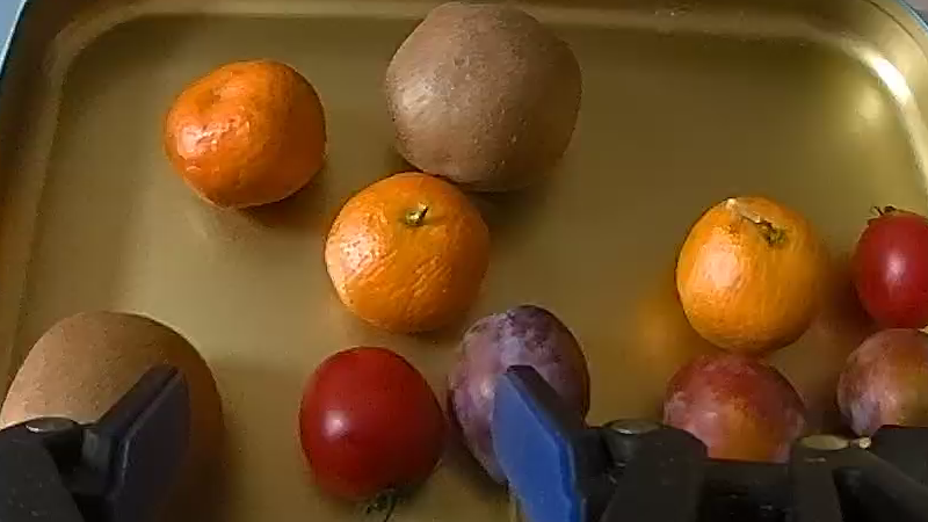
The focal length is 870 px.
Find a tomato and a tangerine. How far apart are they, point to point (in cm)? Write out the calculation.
Tomato: at (369, 408), depth ≈ 19.5 cm
Tangerine: at (407, 246), depth ≈ 21.5 cm
Gap in the image plane ≈ 3.8 cm
Depth gap = 21.5 − 19.5 = 2.0 cm
Straight-line distance = √(gap in the image plane² + depth gap²) = √(3.8² + 2.0²) = 4.3 cm
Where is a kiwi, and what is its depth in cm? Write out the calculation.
Position in the image: (485, 89)
Opposite edges: (393, 58), (574, 130)
Apparent span = √((574 − 393)² + (130 − 58)²) = 195 px
Real span ≈ 5.5 cm
Depth = focal length × real span / apparent span = 870 × 5.5 / 195 = 24.5 cm
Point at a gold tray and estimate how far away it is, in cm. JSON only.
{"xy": [730, 73], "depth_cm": 28.3}
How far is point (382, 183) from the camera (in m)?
0.227
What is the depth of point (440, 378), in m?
0.227
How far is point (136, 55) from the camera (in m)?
0.282
